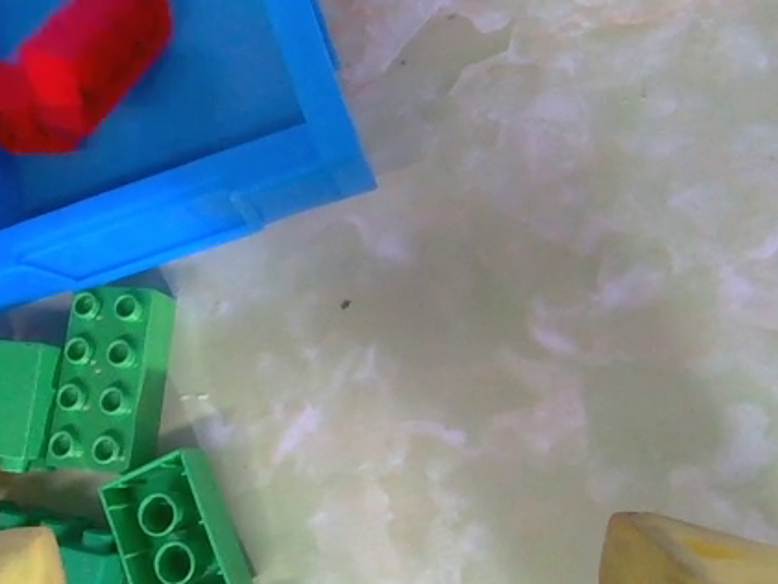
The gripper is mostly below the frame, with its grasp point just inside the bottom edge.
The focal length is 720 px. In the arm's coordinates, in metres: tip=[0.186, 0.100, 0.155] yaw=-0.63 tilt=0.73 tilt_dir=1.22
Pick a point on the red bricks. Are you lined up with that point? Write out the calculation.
Red bricks: at (67, 69)
Going straight down, the gripper lands at: (442, 500)
Error right in the picture ≈ -0.112 m
Error up in the picture ≈ 0.145 m
Picture right, in the arm's axes = (cos(yaw), sin(yaw)) = (cos(-0.63), sin(-0.63)) = (0.808, -0.589)
Picture up, in the arm's axes = (-sin(yaw), cos(yaw)) = (0.589, 0.808)
Move = error right × picture right + error up × picture up = -0.112 × (0.808, -0.589) + 0.145 × (0.589, 0.808) = (-0.005, 0.183) m
Goal = tip + move = (0.186, 0.100) + (-0.005, 0.183) = (0.181, 0.283) m
Length of the move = √((-0.005)² + 0.183²) = 0.183 m
Lined up (within 0.02 m)? 0.183 ≥ 0.02, so no
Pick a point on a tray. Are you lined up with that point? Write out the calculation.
Tray: at (278, 163)
Going straight down, the gripper lands at: (442, 500)
Error right in the picture ≈ -0.035 m
Error up in the picture ≈ 0.097 m
Picture right, in the arm's axes = (cos(yaw), sin(yaw)) = (cos(-0.63), sin(-0.63)) = (0.808, -0.589)
Picture up, in the arm's axes = (-sin(yaw), cos(yaw)) = (0.589, 0.808)
Move = error right × picture right + error up × picture up = -0.035 × (0.808, -0.589) + 0.097 × (0.589, 0.808) = (0.029, 0.099) m
Goal = tip + move = (0.186, 0.100) + (0.029, 0.099) = (0.215, 0.199) m
Length of the move = √(0.029² + 0.099²) = 0.103 m
Lined up (within 0.02 m)? 0.103 ≥ 0.02, so no
